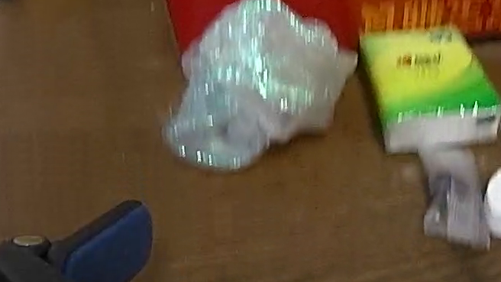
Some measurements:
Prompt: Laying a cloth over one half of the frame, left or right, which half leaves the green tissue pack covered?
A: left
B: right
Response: B

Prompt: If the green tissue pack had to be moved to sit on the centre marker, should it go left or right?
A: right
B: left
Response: B

